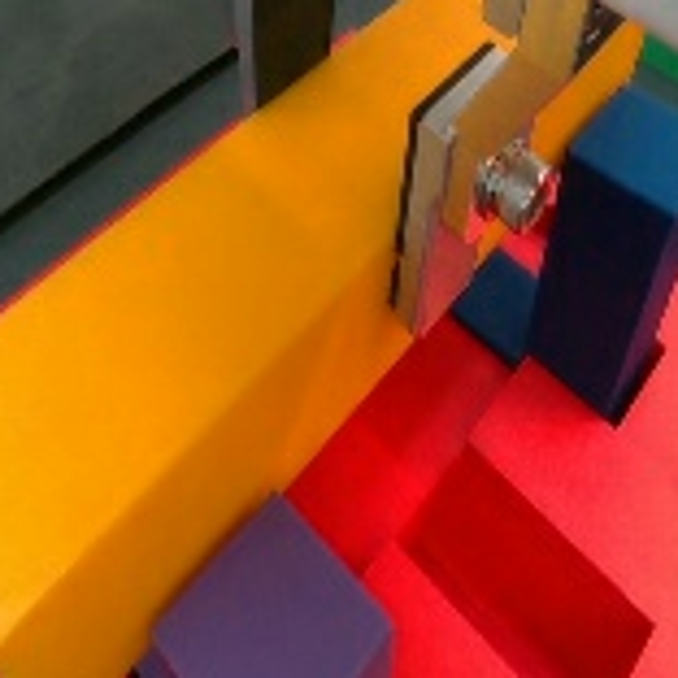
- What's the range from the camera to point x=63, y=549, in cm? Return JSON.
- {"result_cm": 9.1}
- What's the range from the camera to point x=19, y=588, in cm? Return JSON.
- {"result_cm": 8.8}
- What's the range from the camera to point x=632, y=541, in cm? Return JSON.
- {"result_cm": 18.9}
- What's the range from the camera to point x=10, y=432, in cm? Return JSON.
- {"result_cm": 9.9}
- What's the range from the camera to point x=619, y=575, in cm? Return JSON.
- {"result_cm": 18.4}
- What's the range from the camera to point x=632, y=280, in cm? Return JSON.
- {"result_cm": 17.9}
